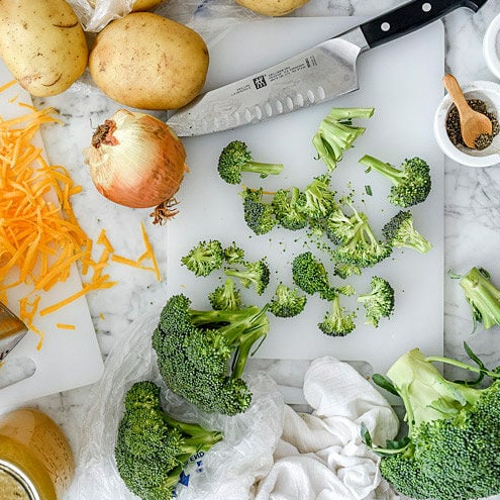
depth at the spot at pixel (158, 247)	97 centimetres
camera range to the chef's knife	92 centimetres
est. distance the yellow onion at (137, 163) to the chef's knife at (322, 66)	19 centimetres
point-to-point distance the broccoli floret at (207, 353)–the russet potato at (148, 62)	25 centimetres
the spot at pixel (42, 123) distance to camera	96 centimetres
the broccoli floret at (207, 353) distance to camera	88 centimetres
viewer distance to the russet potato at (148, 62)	89 centimetres
